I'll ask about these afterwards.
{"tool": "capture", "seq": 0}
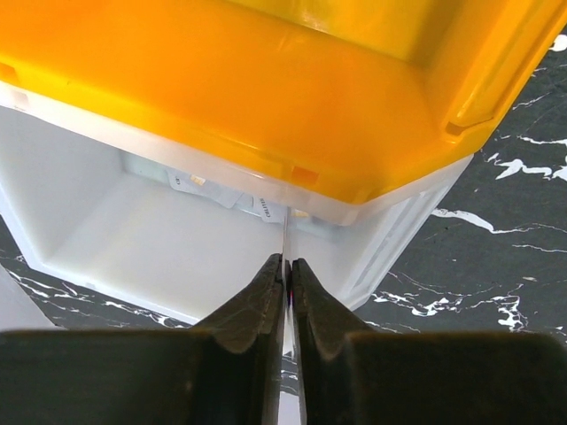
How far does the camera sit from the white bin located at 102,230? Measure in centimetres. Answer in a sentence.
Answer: The white bin located at 102,230 sits about 21.2 cm away.
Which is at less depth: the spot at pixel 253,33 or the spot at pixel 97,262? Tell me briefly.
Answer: Should be the spot at pixel 253,33.
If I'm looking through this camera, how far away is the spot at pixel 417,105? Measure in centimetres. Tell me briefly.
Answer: Looks like 13.1 cm.
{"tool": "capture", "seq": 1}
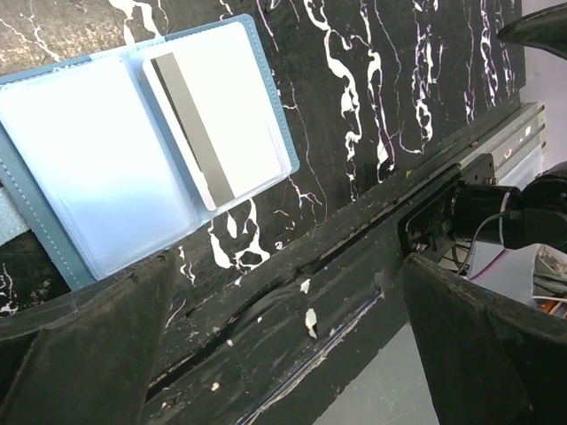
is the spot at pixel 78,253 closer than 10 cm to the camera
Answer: No.
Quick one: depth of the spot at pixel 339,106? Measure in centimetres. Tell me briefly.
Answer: Approximately 30.1 cm.
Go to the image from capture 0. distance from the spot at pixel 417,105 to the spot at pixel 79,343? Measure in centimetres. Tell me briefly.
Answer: Close to 12.6 cm.
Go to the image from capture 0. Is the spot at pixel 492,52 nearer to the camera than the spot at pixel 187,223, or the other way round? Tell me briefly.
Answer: The spot at pixel 492,52, I think.
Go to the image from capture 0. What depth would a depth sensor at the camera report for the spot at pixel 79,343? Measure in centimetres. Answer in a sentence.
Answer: The camera is 3.3 cm from the spot at pixel 79,343.
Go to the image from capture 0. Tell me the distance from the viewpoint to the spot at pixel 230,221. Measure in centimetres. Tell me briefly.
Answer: Around 23.5 cm.
